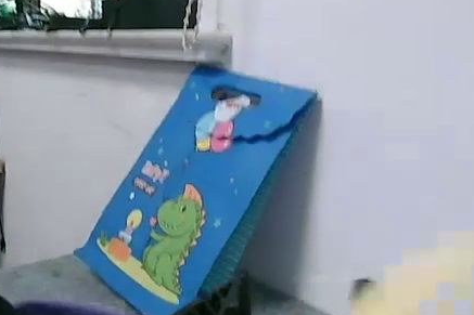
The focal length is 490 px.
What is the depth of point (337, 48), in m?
0.47
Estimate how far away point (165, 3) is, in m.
0.64
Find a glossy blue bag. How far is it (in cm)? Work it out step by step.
Pixel: (206, 207)
Endpoints: (128, 302), (271, 81)
Apparent size = sqrt((271 - 128)**2 + (302 - 81)**2) = 263 px
Real size ~ 26.5 cm
Distance from the camera = focal length * real size / apparent size = 490 * 26.5 / 263 = 49.4 cm
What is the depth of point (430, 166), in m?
0.42
